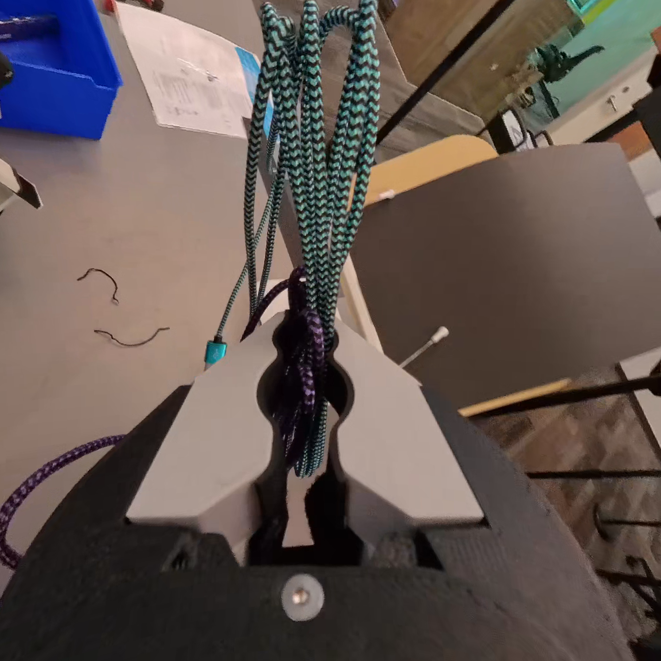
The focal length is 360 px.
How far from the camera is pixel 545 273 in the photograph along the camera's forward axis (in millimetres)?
458

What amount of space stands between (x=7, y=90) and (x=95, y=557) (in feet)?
1.780

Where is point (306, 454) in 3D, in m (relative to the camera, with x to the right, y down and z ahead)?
(-0.009, 0.046, 0.129)

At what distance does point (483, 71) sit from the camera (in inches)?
134.41

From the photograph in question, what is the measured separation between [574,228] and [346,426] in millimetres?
520

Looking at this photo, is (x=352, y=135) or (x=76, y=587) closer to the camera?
(x=76, y=587)

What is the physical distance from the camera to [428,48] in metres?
2.972

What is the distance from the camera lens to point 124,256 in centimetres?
46.3

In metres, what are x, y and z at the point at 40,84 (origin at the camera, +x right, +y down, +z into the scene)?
(-0.321, -0.270, 0.389)

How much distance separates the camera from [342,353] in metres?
0.107

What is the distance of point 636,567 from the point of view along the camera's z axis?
264.8 centimetres

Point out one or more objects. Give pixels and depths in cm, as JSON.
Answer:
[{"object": "table", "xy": [19, 316], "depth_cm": 36.7}]

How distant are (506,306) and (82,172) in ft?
1.879

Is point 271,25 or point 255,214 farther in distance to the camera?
point 255,214

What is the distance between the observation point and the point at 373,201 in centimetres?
48.3

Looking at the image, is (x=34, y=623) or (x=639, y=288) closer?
(x=34, y=623)

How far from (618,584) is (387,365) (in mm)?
3427

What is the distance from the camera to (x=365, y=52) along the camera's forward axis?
3.47 inches
